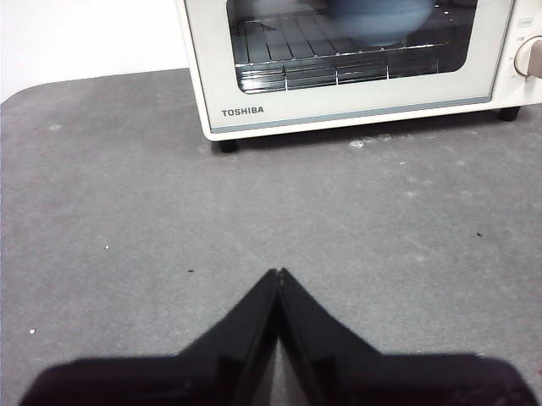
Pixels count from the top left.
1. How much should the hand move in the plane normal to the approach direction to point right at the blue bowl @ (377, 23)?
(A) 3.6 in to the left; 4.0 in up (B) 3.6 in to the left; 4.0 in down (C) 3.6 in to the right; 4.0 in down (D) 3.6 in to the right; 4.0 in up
D
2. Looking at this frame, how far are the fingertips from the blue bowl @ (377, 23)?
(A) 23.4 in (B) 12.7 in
B
